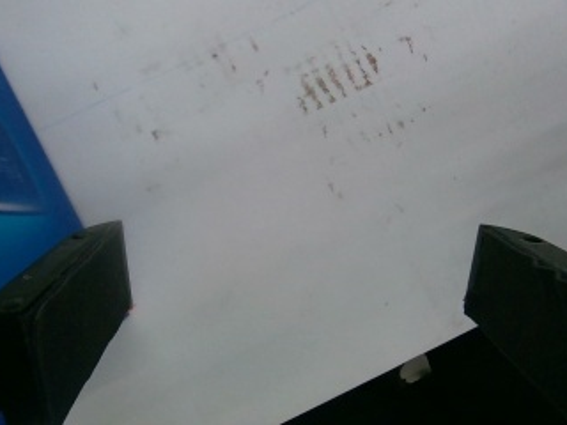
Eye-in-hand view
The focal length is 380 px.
Measured from the camera, point x=364, y=376 is 33 centimeters away.
Along the camera's viewing axis, the sheet near x=252, y=204 is 30 centimeters out.
From where the picture was taken, point x=162, y=91 is about 29 centimeters away.
